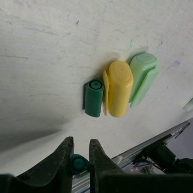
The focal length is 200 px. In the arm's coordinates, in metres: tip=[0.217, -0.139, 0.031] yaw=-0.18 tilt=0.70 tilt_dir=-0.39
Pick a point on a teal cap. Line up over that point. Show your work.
Teal cap: at (79, 163)
Where the gripper would land: (67, 126)
Gap right in the image ≈ -0.014 m (as if seen from straight overhead; perspective puts the point's pixel right of the landing spot)
Gap up in the image ≈ 0.012 m (as if seen from straight overhead; perspective puts the point's pixel below the landing spot)
Image right, in the arm's axes = (cos(yaw), sin(yaw)) = (cos(-0.18), sin(-0.18)) = (0.984, -0.179)
Image up, in the arm's axes = (-sin(yaw), cos(yaw)) = (0.179, 0.984)
Move = gap right × image right + gap up × image up = -0.014 × (0.984, -0.179) + 0.012 × (0.179, 0.984) = (-0.012, 0.014) m
Target = tip + move = (0.217, -0.139) + (-0.012, 0.014) = (0.205, -0.125) m
Distance to move = √((-0.012)² + 0.014²) = 0.018 m
Lined up before the move (within 0.02 m)? 0.018 < 0.02, so yes
